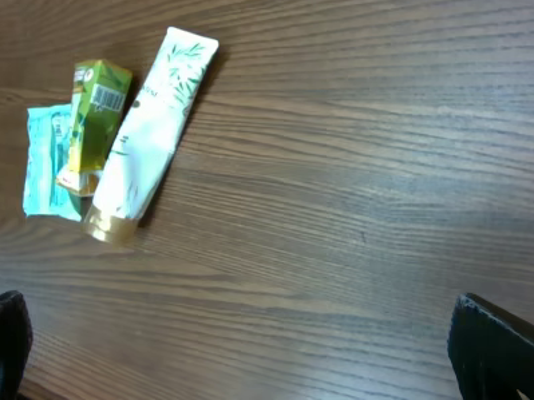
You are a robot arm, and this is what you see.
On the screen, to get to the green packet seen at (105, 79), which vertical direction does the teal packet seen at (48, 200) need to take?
up
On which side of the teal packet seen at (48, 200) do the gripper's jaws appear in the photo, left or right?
right
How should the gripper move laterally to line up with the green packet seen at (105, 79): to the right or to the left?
left
